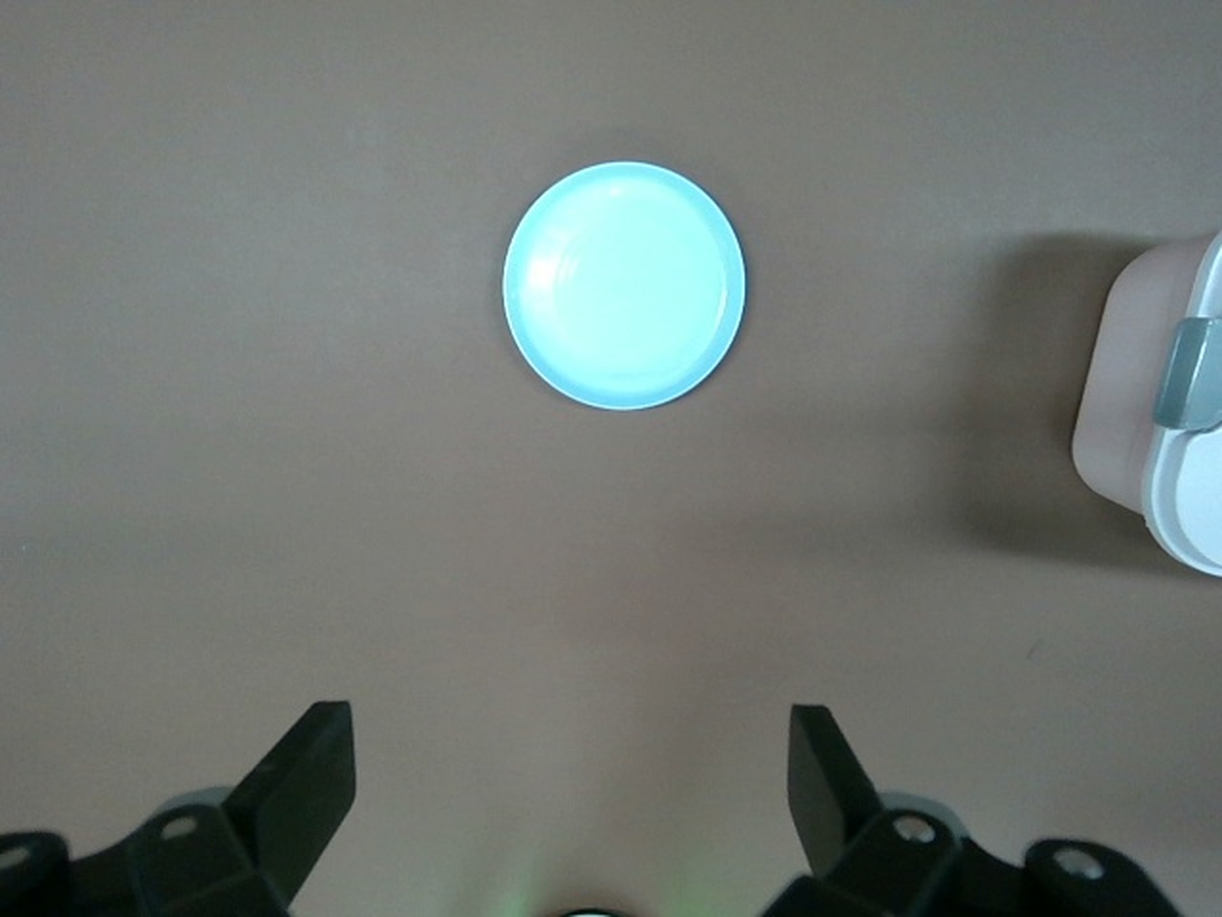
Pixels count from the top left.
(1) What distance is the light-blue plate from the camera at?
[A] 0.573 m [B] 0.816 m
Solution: [A] 0.573 m
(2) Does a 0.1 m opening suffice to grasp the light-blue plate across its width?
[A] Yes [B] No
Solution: [B] No
